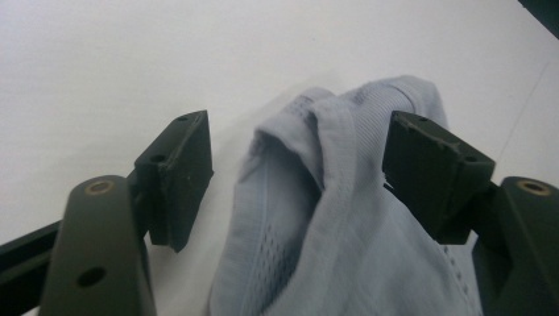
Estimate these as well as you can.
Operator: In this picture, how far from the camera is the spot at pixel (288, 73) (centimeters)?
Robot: approx. 15.8 cm
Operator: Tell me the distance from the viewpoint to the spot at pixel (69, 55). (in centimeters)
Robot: approx. 11.9 cm
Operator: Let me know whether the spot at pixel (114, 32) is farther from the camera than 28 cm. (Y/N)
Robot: N
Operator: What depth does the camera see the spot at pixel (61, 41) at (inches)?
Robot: approx. 4.7 in
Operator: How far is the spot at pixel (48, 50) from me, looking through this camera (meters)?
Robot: approx. 0.117 m
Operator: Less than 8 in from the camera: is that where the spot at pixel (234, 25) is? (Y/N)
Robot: Y
